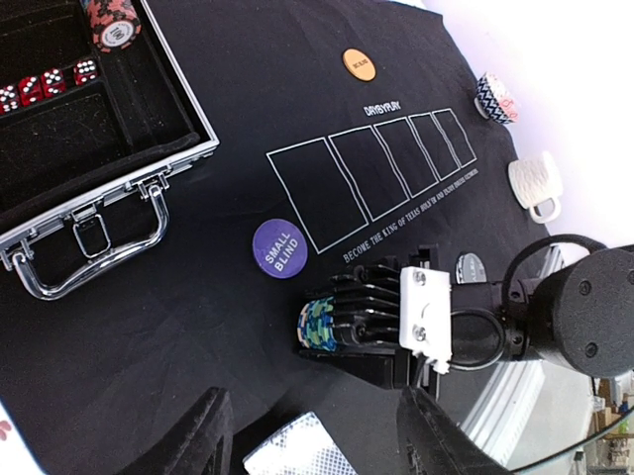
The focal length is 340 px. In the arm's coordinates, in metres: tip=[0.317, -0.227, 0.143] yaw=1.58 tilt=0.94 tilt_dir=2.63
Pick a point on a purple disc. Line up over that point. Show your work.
Purple disc: at (280, 247)
Going straight down, the gripper lands at: (200, 369)
Error right in the image ≈ 0.057 m
Error up in the image ≈ 0.092 m
Image right, in the arm's axes = (cos(yaw), sin(yaw)) = (cos(1.58), sin(1.58)) = (-0.009, 1.000)
Image up, in the arm's axes = (-sin(yaw), cos(yaw)) = (-1.000, -0.009)
Move = error right × image right + error up × image up = 0.057 × (-0.009, 1.000) + 0.092 × (-1.000, -0.009) = (-0.093, 0.056) m
Target = tip + move = (0.317, -0.227) + (-0.093, 0.056) = (0.224, -0.171) m
Distance to move = √((-0.093)² + 0.056²) = 0.109 m
Lined up already (within 0.02 m)? 0.109 ≥ 0.02, so no
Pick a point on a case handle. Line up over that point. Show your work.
Case handle: at (120, 254)
Going straight down, the gripper lands at: (200, 369)
Error right in the image ≈ -0.059 m
Error up in the image ≈ 0.068 m
Image right, in the arm's axes = (cos(yaw), sin(yaw)) = (cos(1.58), sin(1.58)) = (-0.009, 1.000)
Image up, in the arm's axes = (-sin(yaw), cos(yaw)) = (-1.000, -0.009)
Move = error right × image right + error up × image up = -0.059 × (-0.009, 1.000) + 0.068 × (-1.000, -0.009) = (-0.067, -0.060) m
Target = tip + move = (0.317, -0.227) + (-0.067, -0.060) = (0.250, -0.287) m
Distance to move = √((-0.067)² + (-0.060)²) = 0.090 m
Lined up already (within 0.02 m)? 0.090 ≥ 0.02, so no
